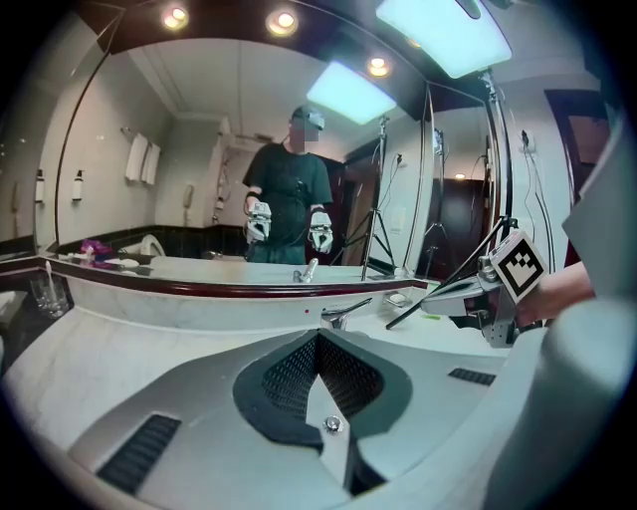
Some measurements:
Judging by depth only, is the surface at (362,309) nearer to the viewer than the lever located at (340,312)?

no

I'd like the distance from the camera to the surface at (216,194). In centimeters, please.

171.2 cm

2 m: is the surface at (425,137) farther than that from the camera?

no

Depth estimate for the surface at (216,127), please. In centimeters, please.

117.6 cm

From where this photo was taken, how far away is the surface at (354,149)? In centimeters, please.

165.9 cm

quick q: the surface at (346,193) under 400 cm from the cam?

yes

